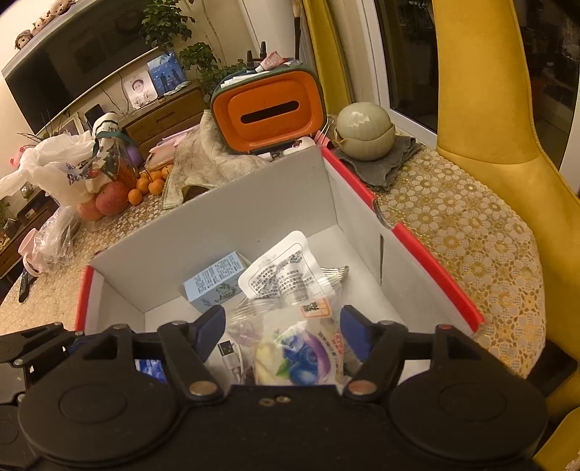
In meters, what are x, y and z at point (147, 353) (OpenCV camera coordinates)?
(-0.048, 0.037, 0.081)

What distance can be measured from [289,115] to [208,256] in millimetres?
285

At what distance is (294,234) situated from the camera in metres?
0.230

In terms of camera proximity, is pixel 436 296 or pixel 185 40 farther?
pixel 185 40

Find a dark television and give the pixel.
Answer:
(65, 69)

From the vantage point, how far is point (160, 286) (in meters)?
0.293

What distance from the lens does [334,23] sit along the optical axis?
40.82 inches

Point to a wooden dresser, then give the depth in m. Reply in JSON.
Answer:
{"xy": [163, 119], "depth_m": 1.351}

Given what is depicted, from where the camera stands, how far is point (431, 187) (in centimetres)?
32.1

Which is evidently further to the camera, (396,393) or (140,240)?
(140,240)

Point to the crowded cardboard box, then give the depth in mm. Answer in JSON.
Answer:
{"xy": [232, 213], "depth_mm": 264}

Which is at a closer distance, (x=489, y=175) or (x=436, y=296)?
(x=436, y=296)

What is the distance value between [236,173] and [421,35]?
1.941m

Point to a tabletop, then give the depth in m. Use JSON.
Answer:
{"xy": [453, 232], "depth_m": 0.267}

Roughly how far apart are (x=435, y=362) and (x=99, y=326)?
272 millimetres

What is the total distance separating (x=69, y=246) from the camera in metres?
0.474

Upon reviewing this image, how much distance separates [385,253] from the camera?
20.1 cm

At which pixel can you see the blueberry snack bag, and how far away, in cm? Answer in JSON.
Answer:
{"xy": [301, 355], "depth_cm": 14.1}

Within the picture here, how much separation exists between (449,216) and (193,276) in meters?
0.314

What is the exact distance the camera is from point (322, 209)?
295 mm

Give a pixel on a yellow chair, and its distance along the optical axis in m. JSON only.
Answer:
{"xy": [486, 119], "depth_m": 0.270}

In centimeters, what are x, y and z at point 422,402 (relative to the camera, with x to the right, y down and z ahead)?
(3.1, 3.5, 4.7)

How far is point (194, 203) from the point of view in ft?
0.794
